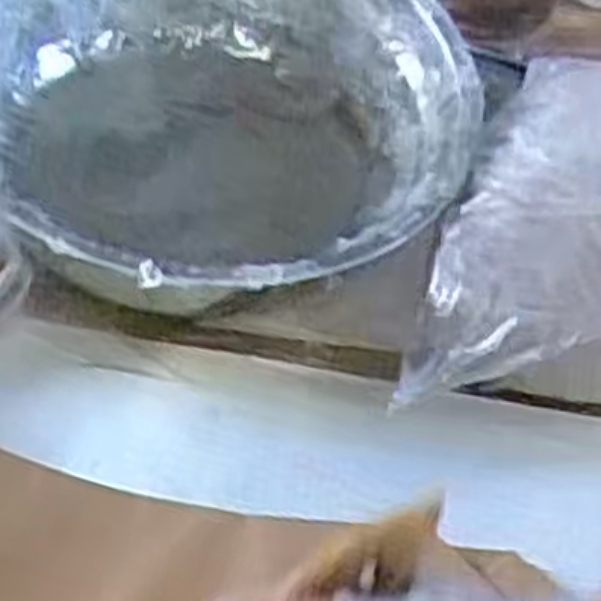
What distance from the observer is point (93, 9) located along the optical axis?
55.1cm

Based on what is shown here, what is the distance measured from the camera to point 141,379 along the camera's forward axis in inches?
18.99

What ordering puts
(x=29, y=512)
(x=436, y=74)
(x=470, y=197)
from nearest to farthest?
(x=29, y=512), (x=470, y=197), (x=436, y=74)

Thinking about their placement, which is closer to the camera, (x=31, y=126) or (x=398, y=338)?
(x=398, y=338)

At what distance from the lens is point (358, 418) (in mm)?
461

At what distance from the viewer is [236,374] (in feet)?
1.578

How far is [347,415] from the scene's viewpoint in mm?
463

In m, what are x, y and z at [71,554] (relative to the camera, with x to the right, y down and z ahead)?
(-0.079, 0.088, 0.399)

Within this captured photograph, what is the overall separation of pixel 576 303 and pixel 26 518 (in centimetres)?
21.0

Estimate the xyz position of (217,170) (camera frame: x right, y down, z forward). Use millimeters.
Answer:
(-39, -60, 559)

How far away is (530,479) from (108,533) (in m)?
0.157

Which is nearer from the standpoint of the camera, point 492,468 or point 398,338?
point 492,468

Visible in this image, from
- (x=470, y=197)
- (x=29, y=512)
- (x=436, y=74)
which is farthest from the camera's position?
(x=436, y=74)

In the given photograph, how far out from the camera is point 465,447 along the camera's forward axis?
441 millimetres

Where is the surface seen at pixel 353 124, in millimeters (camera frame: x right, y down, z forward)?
(25, -80, 554)

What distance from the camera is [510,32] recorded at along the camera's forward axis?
0.691 metres

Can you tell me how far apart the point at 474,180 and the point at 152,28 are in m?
0.196

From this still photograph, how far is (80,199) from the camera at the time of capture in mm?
550

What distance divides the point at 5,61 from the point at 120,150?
0.212ft

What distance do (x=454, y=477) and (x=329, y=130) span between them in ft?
0.641

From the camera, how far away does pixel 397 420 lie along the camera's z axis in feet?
1.487

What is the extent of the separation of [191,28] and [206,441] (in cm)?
22.4
